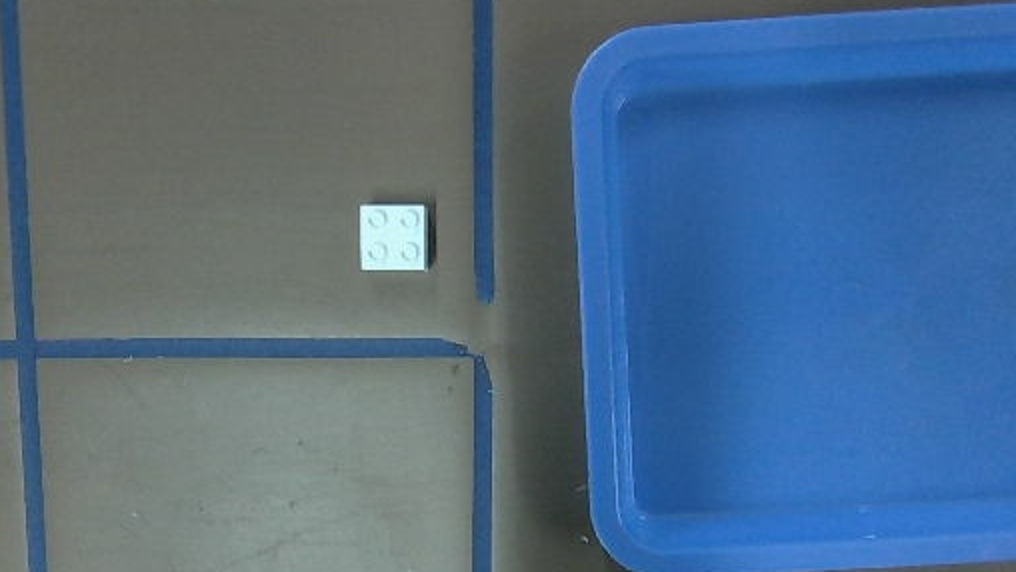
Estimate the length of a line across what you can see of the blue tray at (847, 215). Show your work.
Actual size ≈ 26.3 cm
Edge pixels: (839, 16), (866, 566)
Size in pixels = sqrt((866 - 839)^2 + (566 - 16)^2) = 551 px
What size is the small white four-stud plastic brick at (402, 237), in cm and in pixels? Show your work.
Actual size ≈ 3.4 cm
Edge pixels: (361, 237), (427, 237)
Size in pixels = 427 - 361 = 66 px
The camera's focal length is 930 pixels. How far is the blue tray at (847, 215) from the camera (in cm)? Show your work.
Distance = focal length * actual size / size in pixels = 930 * 26.3 / 551 = 44.4 cm
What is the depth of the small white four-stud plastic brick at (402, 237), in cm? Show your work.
Distance = focal length * actual size / size in pixels = 930 * 3.4 / 66 = 47.9 cm
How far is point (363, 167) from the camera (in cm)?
47.4
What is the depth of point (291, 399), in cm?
48.8
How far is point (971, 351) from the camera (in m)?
0.473
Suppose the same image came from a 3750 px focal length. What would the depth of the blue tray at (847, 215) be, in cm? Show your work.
Distance = focal length * actual size / size in pixels = 3750 * 26.3 / 551 = 179.0 cm
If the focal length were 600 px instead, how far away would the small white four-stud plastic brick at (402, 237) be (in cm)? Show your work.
Distance = focal length * actual size / size in pixels = 600 * 3.4 / 66 = 30.9 cm
